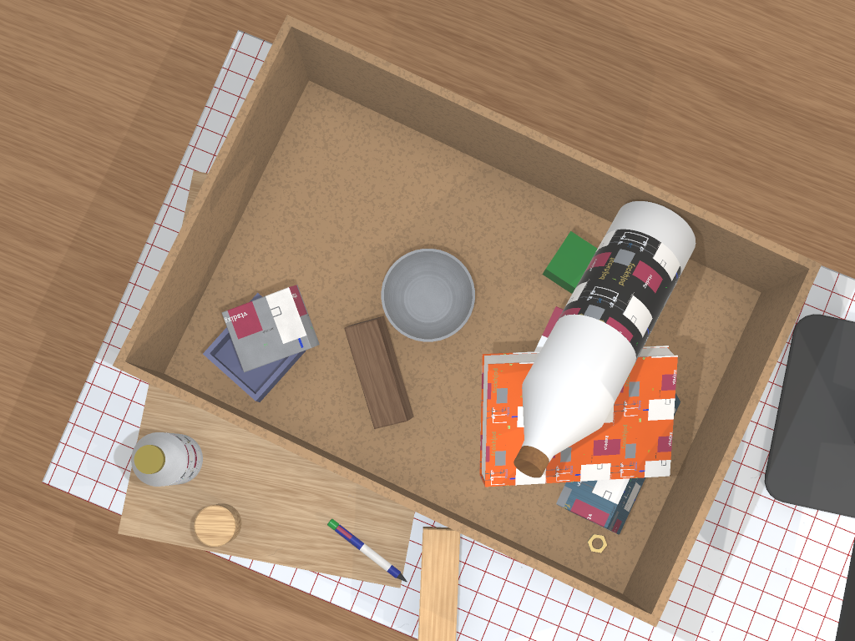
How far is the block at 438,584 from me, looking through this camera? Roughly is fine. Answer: roughly 1.6 m
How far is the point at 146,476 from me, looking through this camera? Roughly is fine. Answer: roughly 1.5 m
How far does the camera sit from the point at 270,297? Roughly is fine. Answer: roughly 1.6 m
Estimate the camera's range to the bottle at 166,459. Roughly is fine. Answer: roughly 1.5 m
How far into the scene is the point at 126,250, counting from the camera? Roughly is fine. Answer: roughly 2.3 m
